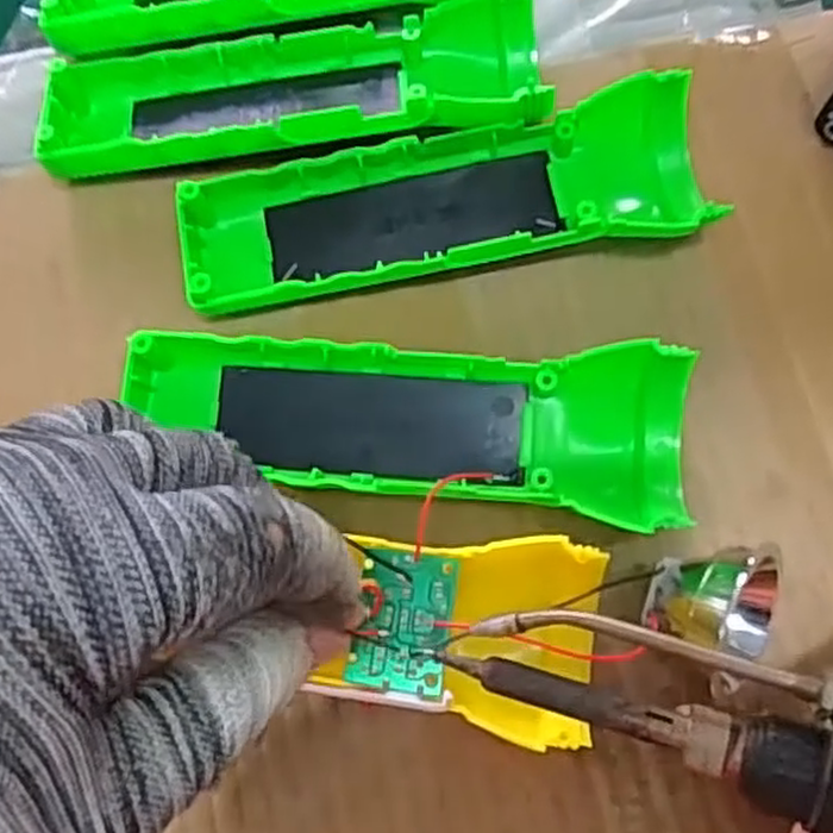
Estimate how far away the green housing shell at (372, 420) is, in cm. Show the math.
Opposite edges: (121, 398), (684, 409)
Physical size ~ 16.4 cm
Size in the image = sqrt((684 - 121)**2 + (409 - 398)**2) = 563 px
Focal length ~ 870 px
Distance from the camera = focal length * physical size / size in the image = 870 * 16.4 / 563 = 25.3 cm
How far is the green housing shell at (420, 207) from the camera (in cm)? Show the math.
Opposite edges: (179, 239), (690, 150)
Physical size ~ 16.2 cm
Size in the image = sqrt((690 - 179)**2 + (239 - 150)**2) = 519 px
Distance from the camera = focal length * physical size / size in the image = 870 * 16.2 / 519 = 27.2 cm
